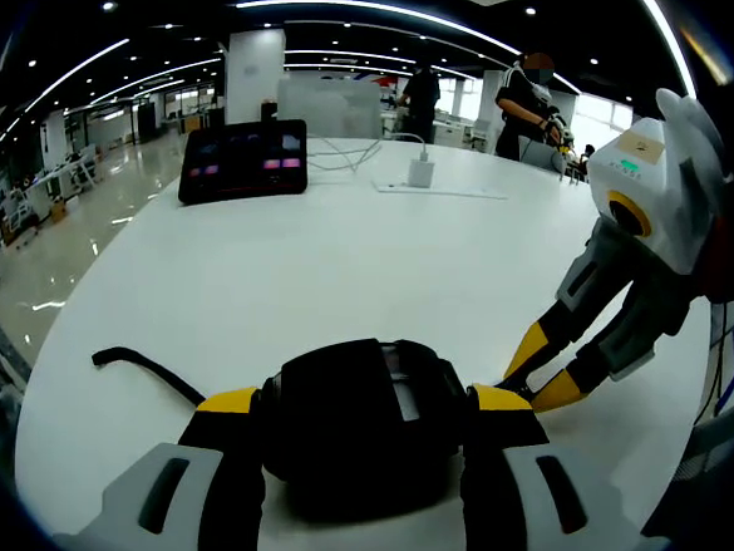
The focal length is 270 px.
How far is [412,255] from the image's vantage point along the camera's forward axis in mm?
301

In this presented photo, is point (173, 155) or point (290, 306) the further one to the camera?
point (173, 155)

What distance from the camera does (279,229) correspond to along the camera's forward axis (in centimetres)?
32.5

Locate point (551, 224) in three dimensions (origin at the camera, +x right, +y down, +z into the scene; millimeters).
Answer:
(395, -108, 462)

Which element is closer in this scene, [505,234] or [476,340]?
[476,340]

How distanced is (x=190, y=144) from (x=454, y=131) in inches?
150.10

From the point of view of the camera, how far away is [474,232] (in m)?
0.368

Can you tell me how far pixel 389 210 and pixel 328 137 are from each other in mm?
748

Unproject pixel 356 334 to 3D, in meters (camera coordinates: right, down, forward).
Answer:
(-0.008, 0.046, 0.205)

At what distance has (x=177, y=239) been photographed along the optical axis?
292mm

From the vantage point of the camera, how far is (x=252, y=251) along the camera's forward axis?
282 millimetres

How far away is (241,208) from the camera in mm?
369

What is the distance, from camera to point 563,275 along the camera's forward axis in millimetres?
300

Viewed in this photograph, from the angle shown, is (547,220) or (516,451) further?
(547,220)

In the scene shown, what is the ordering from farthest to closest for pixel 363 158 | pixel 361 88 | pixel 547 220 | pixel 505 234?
1. pixel 361 88
2. pixel 363 158
3. pixel 547 220
4. pixel 505 234

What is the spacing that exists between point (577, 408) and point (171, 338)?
0.343m

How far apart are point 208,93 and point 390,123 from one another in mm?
3850

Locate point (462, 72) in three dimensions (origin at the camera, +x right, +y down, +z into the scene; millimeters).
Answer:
(2245, -4801, 4626)

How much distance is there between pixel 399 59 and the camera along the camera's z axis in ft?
15.059

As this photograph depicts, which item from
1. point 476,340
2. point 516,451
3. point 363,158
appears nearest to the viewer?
point 516,451

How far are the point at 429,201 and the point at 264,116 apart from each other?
14.985ft

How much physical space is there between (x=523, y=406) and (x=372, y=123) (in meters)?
1.142

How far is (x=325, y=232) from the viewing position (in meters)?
0.327
